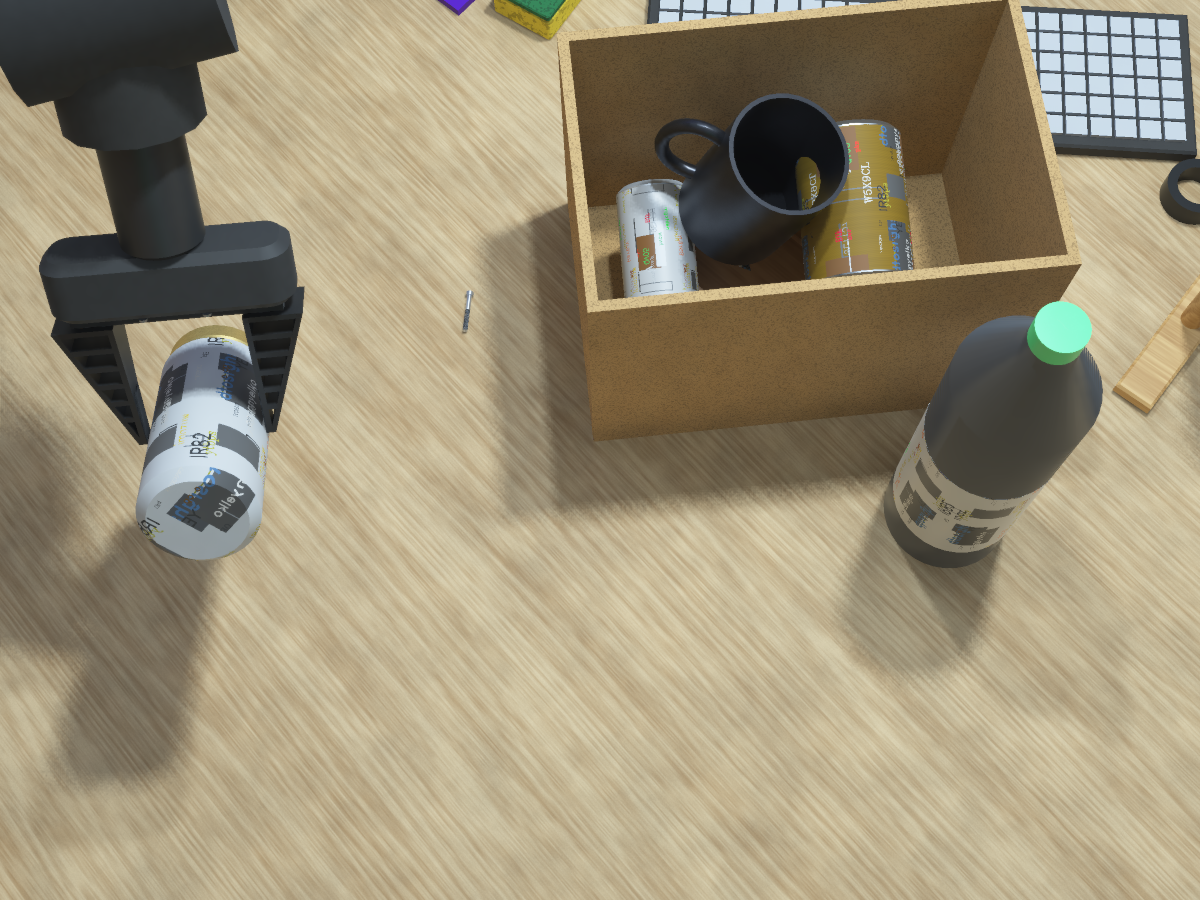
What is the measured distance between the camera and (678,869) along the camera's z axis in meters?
1.009

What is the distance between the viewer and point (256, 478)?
0.839 m

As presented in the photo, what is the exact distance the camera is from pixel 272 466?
111.2 cm

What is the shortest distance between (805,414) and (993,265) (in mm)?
227

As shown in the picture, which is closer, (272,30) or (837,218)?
(837,218)

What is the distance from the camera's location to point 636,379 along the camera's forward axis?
39.90 inches

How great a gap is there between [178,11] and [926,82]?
1.851 feet

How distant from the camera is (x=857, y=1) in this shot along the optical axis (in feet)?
4.034

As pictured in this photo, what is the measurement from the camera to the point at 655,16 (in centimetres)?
122.7

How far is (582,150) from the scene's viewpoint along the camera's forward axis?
3.613 feet

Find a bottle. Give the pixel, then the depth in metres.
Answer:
[994, 434], 0.858 metres

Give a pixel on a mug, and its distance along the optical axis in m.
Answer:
(763,167), 1.082 m

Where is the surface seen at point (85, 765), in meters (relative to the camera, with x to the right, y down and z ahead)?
(-0.352, 0.216, 1.038)

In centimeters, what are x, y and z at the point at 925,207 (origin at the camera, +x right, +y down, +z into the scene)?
(25.2, -18.8, 117.6)

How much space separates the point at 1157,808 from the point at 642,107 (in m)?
0.591

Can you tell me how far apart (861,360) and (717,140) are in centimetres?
17.7

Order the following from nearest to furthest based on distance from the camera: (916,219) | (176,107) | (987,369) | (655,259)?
1. (176,107)
2. (987,369)
3. (655,259)
4. (916,219)

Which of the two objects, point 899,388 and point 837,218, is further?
point 899,388

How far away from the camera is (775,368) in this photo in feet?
3.347
